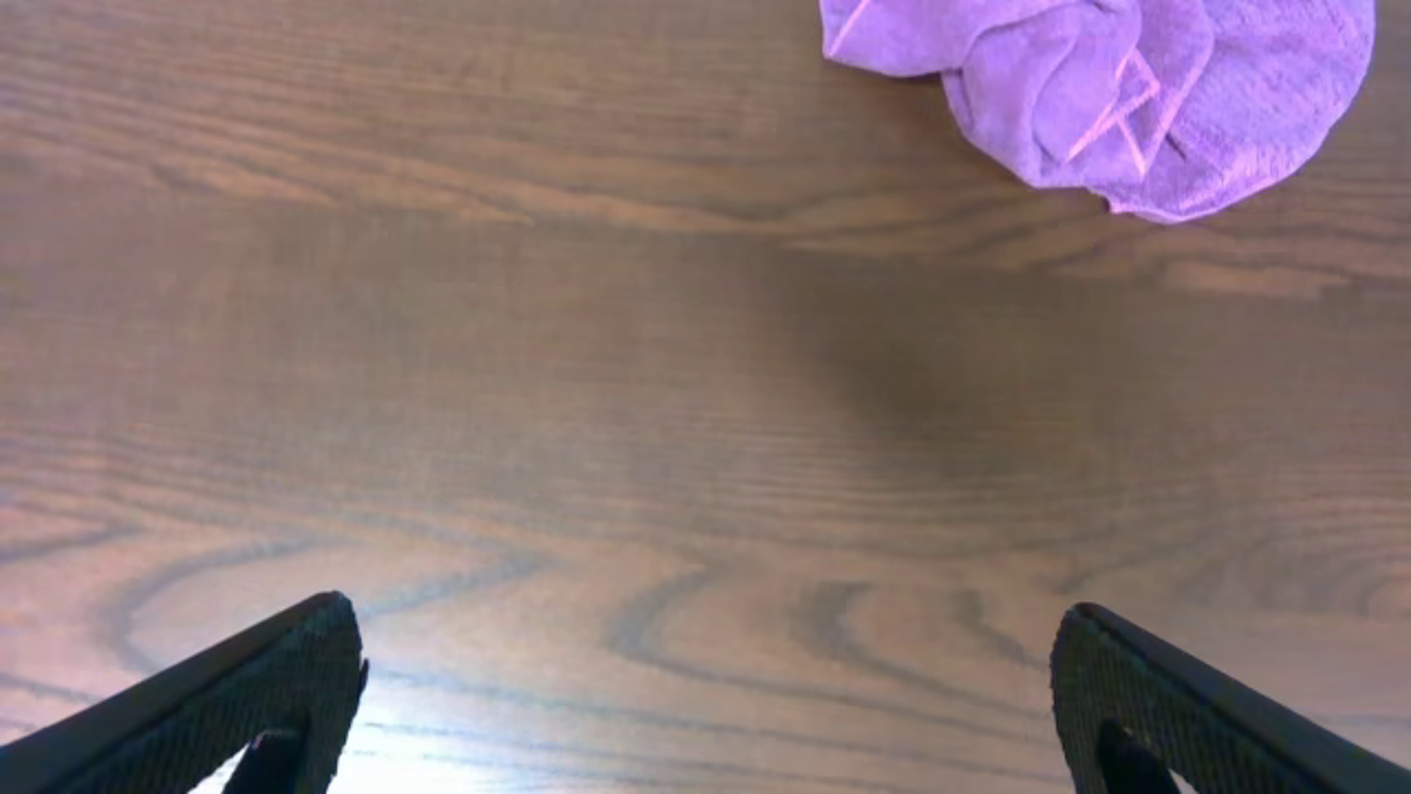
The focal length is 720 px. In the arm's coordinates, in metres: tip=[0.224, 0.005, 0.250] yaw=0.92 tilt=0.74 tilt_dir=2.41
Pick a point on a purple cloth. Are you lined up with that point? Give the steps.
Purple cloth: pixel (1158, 102)
Spot straight below the gripper: (659, 630)
Error right in the image ≈ 0.273 m
Error up in the image ≈ 0.286 m
Image right, in the arm's axes = (cos(yaw), sin(yaw)) = (cos(0.92), sin(0.92)) = (0.606, 0.796)
Image up, in the arm's axes = (-sin(yaw), cos(yaw)) = (-0.796, 0.606)
Move = error right × image right + error up × image up = 0.273 × (0.606, 0.796) + 0.286 × (-0.796, 0.606) = (-0.062, 0.391) m
Goal = tip + move = (0.224, 0.005) + (-0.062, 0.391) = (0.162, 0.396) m
Length of the move = √((-0.062)² + 0.391²) = 0.396 m
Lined up (within 0.02 m)? 0.396 ≥ 0.02, so no
